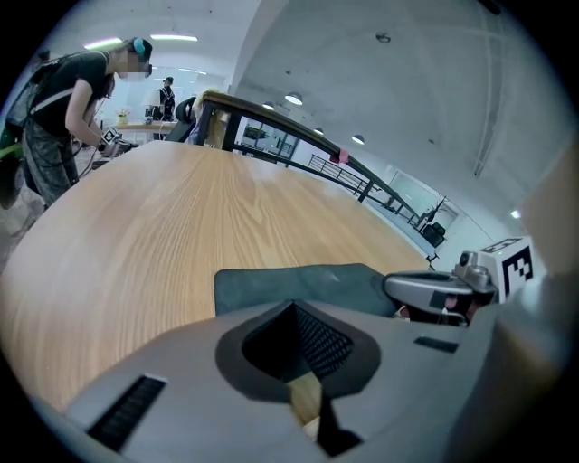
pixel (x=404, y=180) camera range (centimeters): 387.8
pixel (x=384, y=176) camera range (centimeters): 429.1
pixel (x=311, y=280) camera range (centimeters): 14.0
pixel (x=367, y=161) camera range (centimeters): 454.7
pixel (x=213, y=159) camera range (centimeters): 38.0
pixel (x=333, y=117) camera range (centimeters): 390.8
